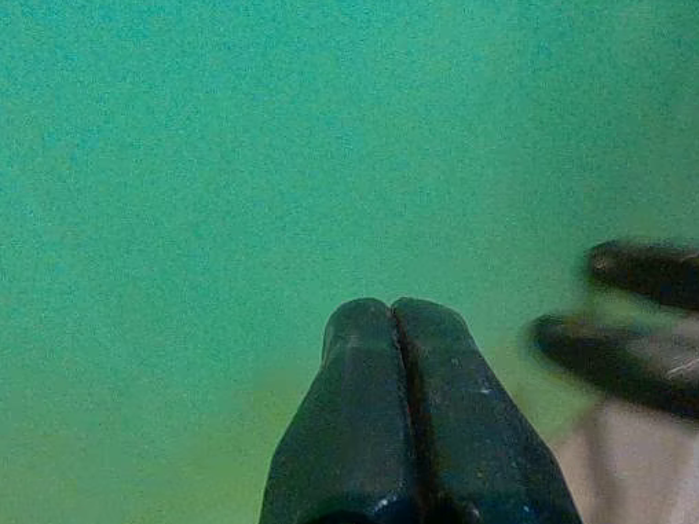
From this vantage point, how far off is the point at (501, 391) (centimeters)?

7.2cm

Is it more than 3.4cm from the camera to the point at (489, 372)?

Yes

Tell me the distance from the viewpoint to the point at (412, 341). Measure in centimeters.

8.0cm

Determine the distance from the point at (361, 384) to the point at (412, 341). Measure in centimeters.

1.4cm

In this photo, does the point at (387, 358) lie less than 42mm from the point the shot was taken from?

No

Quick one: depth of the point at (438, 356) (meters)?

0.075m

